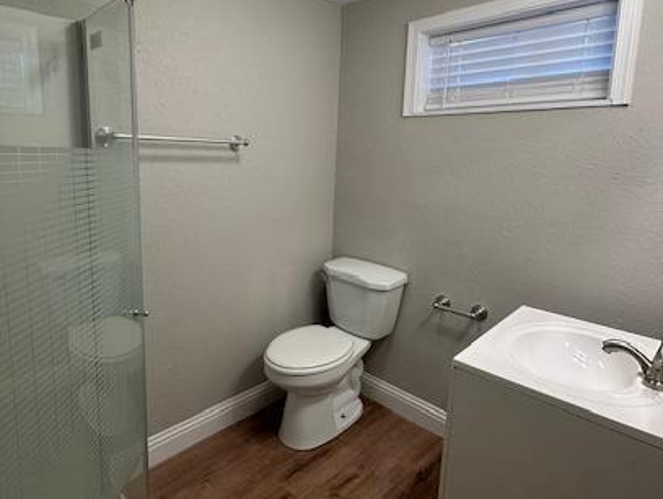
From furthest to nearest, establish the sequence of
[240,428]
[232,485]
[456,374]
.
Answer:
[240,428] → [232,485] → [456,374]

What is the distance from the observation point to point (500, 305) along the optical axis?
1879mm

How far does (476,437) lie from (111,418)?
1081 mm

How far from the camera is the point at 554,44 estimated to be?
166 cm

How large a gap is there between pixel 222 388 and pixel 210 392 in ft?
0.22

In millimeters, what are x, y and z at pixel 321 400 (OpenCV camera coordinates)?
(-69, 684, 1989)

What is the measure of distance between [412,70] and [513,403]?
1424 mm

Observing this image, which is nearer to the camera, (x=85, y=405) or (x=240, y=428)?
(x=85, y=405)

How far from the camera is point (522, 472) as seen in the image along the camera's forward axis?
1210 mm

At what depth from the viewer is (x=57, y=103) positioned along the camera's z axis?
0.97 meters

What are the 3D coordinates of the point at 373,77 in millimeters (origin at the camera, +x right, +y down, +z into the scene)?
(197, -876, 2048)

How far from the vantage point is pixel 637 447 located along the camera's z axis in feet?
3.46

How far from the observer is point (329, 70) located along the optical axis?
83.4 inches

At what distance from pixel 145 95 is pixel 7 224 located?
867mm

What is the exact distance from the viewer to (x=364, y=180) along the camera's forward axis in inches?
85.9

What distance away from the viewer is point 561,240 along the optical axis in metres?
1.70

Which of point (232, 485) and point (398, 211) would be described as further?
point (398, 211)

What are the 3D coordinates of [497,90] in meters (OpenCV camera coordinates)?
(0.68, -0.68, 1.80)

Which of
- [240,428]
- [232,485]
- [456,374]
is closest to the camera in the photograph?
[456,374]

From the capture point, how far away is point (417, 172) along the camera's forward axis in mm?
1989

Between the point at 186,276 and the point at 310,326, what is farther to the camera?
the point at 310,326

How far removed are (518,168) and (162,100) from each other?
1.44 metres

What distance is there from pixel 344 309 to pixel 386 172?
28.6 inches
